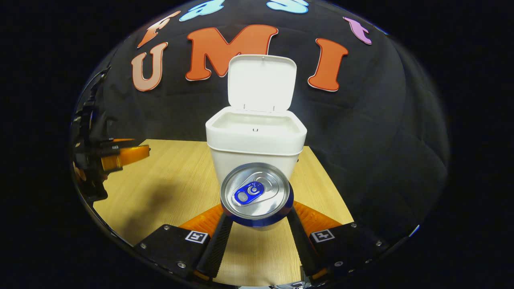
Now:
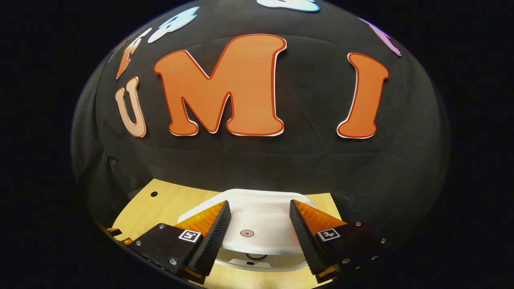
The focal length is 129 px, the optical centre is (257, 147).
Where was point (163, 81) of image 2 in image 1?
[193, 44]
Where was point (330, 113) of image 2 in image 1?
[302, 71]
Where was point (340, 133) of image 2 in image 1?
[310, 83]
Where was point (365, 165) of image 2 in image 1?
[335, 118]
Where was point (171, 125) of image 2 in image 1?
[188, 72]
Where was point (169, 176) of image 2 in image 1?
[166, 129]
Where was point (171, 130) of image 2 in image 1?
[187, 76]
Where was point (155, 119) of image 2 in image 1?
[171, 72]
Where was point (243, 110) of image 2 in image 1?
hidden
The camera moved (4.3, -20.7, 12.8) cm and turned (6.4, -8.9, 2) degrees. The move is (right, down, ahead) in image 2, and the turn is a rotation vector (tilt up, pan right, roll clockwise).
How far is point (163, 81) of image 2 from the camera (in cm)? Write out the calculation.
Same point in image 1: (193, 44)
Lens distortion: too large to triangulate
Estimated depth: about 23.8 cm
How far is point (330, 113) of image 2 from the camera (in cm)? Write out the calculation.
Same point in image 1: (302, 71)
Lens distortion: too large to triangulate
Estimated depth: about 28.0 cm
